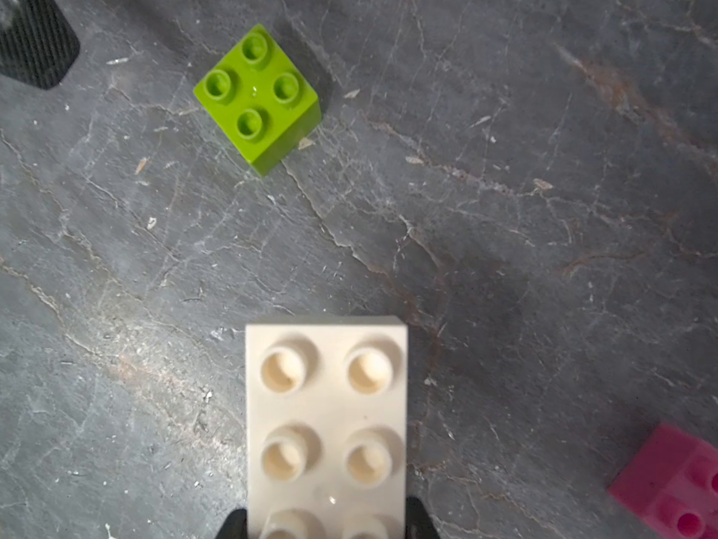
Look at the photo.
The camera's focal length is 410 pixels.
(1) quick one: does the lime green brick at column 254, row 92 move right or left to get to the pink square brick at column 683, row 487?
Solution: right
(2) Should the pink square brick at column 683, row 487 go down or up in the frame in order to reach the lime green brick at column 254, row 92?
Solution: up
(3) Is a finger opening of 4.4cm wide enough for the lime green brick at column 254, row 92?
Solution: yes
